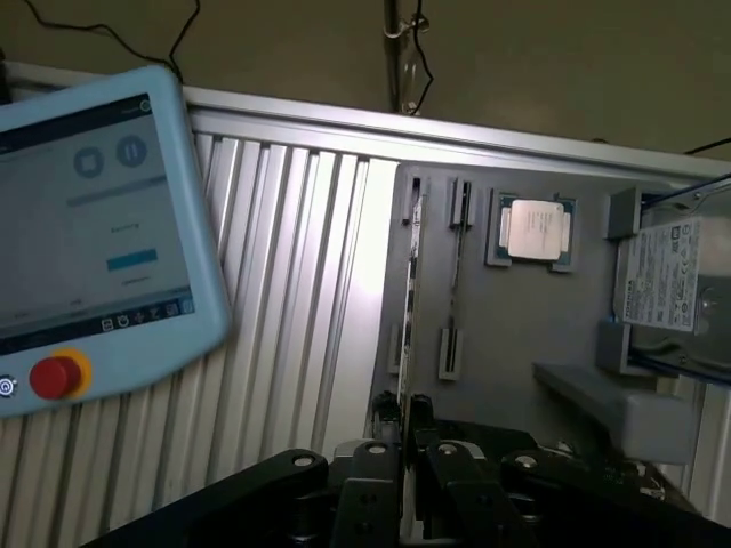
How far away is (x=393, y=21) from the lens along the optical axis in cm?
49.7

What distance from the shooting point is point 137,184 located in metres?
0.32

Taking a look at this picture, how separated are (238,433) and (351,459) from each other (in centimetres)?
27.5

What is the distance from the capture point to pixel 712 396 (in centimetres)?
33.2

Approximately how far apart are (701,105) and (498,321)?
125.2 cm

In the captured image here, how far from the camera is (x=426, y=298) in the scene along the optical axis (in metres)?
0.34

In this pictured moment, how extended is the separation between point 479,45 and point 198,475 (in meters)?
1.25

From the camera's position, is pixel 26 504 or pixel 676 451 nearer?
pixel 676 451

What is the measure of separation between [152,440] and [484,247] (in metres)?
0.30

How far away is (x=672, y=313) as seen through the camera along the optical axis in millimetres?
254

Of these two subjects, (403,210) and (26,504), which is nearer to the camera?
(403,210)

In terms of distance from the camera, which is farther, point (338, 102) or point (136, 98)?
point (338, 102)

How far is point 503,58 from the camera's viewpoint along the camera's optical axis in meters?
1.20

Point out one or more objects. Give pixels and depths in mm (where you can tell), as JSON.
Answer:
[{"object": "hard drive", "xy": [673, 274], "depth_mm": 258}, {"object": "ram", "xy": [410, 274]}, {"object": "teach pendant", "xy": [93, 228], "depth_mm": 328}]

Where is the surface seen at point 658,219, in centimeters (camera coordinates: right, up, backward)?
(18.5, 3.7, -28.0)

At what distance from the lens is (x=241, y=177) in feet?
1.17

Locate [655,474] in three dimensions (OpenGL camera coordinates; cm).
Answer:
(17.1, -11.5, -26.1)

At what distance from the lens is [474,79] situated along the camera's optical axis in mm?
1205
